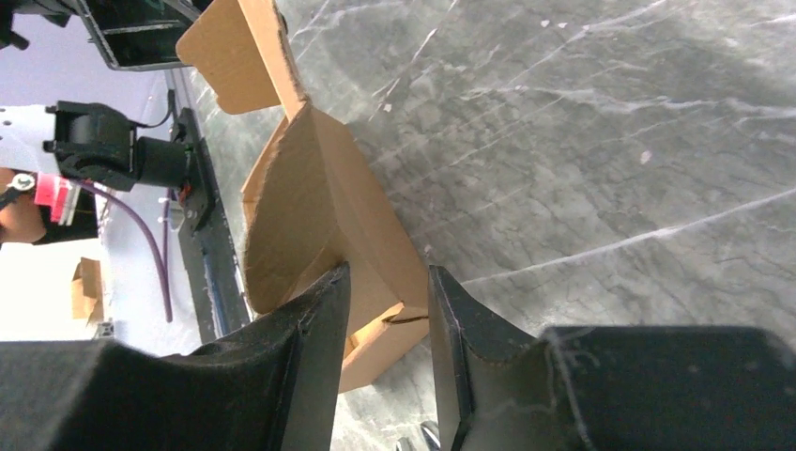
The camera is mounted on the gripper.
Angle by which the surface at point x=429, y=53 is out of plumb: 90 degrees
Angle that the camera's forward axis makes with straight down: 45 degrees
